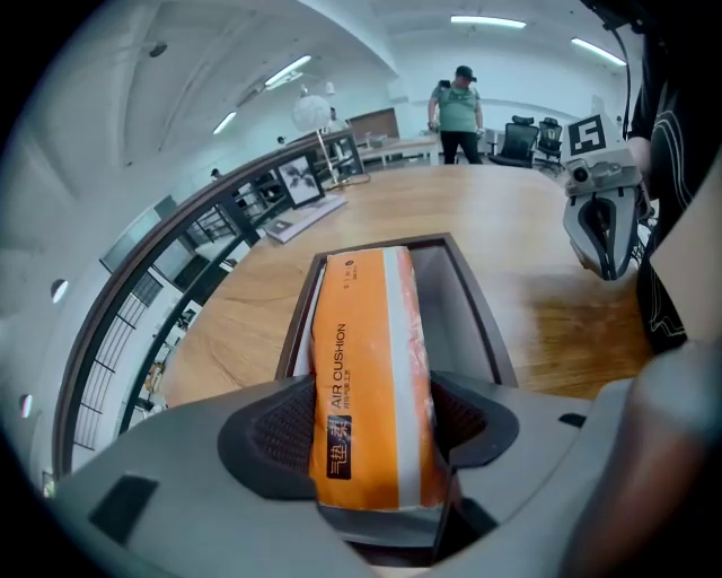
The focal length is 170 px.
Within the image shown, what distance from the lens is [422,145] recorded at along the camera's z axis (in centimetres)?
133.6

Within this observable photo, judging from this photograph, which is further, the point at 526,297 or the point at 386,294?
the point at 526,297

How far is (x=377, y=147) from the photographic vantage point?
1552 mm

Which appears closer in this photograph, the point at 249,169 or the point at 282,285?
the point at 282,285

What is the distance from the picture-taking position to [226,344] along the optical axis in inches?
9.61

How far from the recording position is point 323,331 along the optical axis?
0.10 meters

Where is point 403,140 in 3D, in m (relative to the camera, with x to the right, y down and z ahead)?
(0.422, -1.743, 1.606)

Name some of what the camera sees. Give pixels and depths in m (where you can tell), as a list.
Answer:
- person [457,107]
- holder [468,305]: 0.097 m

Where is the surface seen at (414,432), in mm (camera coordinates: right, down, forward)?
(21, 63, 60)

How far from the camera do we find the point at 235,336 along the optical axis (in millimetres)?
251

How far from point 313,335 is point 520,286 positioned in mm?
263

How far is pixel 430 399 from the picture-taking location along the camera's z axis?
71mm

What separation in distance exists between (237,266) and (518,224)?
701 mm

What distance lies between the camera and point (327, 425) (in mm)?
66

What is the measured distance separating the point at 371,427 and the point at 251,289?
371 millimetres

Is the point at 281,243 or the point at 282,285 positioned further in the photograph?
the point at 281,243

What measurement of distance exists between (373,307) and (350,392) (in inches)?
1.85

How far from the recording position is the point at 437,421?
0.07 meters
